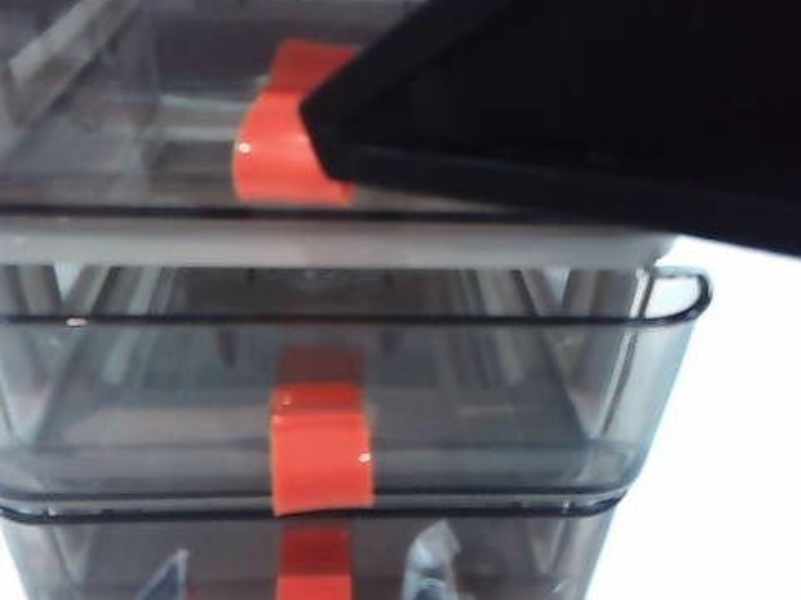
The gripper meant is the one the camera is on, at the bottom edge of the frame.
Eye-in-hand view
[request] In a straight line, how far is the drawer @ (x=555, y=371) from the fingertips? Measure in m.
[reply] 0.075 m
